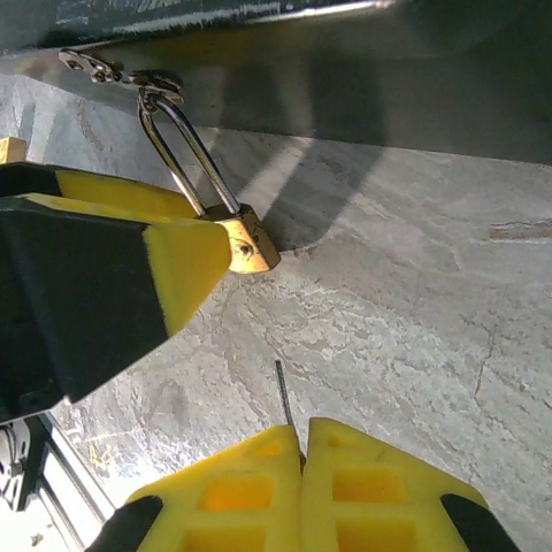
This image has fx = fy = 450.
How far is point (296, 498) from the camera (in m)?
0.063
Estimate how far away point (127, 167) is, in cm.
27.0
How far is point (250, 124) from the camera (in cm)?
17.7
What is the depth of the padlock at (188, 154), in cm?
15.6
